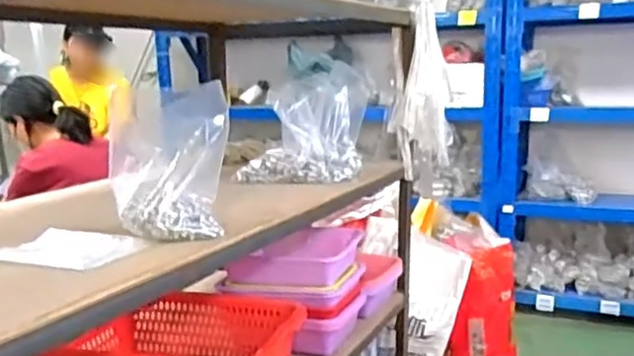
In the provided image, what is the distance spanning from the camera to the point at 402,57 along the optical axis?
62.57 inches

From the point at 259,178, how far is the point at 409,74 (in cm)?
47.3

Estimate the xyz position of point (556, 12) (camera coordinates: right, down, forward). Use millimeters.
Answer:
(1043, -714, 2695)

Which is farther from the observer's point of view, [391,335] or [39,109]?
[39,109]

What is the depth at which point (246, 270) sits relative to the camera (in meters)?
1.46

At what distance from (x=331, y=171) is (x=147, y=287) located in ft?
2.13

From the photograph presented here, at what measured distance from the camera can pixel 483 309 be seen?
1.97 m

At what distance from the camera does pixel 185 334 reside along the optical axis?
1.35 metres

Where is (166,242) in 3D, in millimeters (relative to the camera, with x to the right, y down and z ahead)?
(-210, 93, 903)

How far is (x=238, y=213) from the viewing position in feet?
4.08

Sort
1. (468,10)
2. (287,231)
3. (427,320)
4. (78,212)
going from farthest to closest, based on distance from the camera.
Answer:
(468,10) → (427,320) → (78,212) → (287,231)

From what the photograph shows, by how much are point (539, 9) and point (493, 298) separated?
142.0 centimetres

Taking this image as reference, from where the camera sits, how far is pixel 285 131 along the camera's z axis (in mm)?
1488

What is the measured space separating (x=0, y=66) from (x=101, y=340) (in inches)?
59.24

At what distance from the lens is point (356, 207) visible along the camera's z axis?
6.881ft

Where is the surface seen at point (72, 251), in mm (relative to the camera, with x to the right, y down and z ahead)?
(-363, 114, 966)

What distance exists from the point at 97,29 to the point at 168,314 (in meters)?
1.71

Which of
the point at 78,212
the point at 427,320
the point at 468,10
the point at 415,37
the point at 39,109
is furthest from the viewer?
the point at 468,10

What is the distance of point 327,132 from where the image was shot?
1.42 metres

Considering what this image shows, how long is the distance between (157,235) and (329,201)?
1.282ft

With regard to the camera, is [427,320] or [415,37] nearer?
[415,37]

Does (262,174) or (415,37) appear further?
(415,37)

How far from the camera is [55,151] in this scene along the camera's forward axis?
71.89 inches
